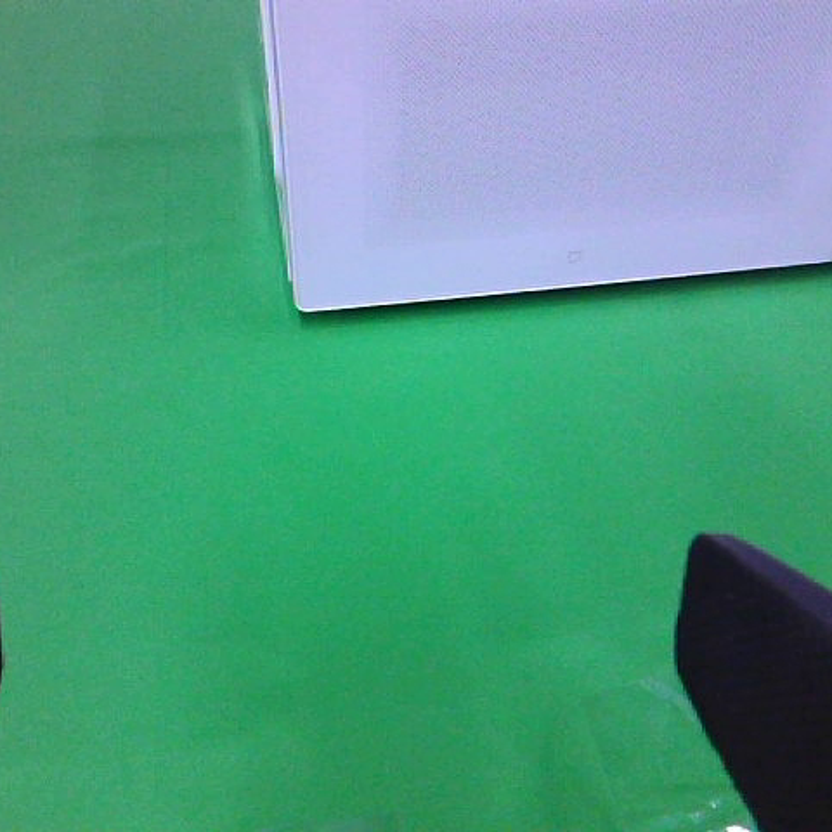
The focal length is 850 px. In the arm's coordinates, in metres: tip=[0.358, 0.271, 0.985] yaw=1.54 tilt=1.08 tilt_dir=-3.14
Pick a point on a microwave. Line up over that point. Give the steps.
Microwave: at (571, 156)
Where the gripper would land: below the image
Offset right in the image ≈ 0.125 m
Offset up in the image ≈ 0.360 m
Image right, in the arm's axes = (cos(yaw), sin(yaw)) = (cos(1.54), sin(1.54)) = (0.031, 1.000)
Image up, in the arm's axes = (-sin(yaw), cos(yaw)) = (-1.000, 0.031)
Move = offset right × image right + offset up × image up = 0.125 × (0.031, 1.000) + 0.360 × (-1.000, 0.031) = (-0.356, 0.136) m
New position = tip + move = (0.358, 0.271) + (-0.356, 0.136) = (0.002, 0.407) m
Length of the move = √((-0.356)² + 0.136²) = 0.381 m
Lined up before the move (within 0.02 m)? 0.381 ≥ 0.02, so no
